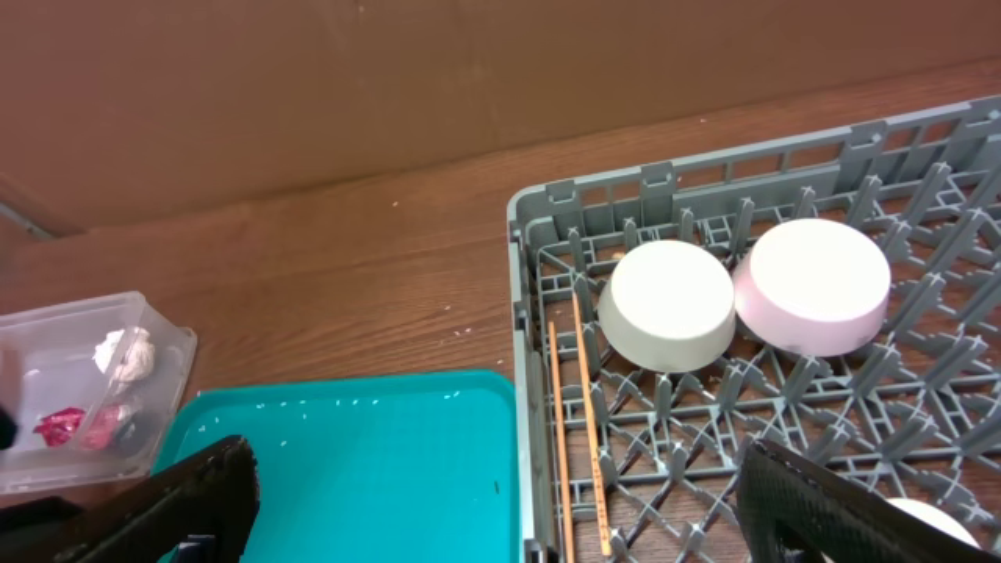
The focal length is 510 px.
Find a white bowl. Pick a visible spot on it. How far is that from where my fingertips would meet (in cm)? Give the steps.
Where the fingertips would meet: pixel (495, 465), depth ≈ 9.5 cm
White bowl: pixel (665, 305), depth ≈ 41.1 cm
Forward = object depth − fingertip depth = 41.1 − 9.5 = 31.6 cm
Right of the fingertips ≈ 13.7 cm
Down from the fingertips ≈ -1.3 cm
Distance = √(forward² + right² + down²) = √(31.6² + 13.7² + (-1.3)²) = 34.5 cm
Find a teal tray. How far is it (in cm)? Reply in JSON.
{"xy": [387, 452], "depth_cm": 50.3}
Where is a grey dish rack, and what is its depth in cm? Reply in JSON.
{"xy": [887, 408], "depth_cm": 39.9}
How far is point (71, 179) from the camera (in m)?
0.785
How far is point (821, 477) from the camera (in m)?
0.075
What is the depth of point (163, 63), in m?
0.614
